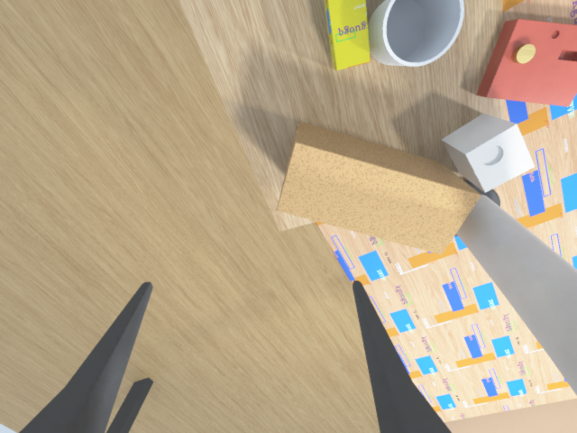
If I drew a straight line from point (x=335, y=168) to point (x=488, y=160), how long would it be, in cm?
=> 19
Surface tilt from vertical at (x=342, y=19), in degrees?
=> 90
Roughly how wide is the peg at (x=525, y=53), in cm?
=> 2
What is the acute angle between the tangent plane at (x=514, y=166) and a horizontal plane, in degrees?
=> 0
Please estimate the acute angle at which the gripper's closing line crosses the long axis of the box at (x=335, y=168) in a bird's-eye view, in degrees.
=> 14
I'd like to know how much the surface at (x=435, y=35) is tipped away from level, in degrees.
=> 90
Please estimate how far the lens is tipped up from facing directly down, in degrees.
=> 29
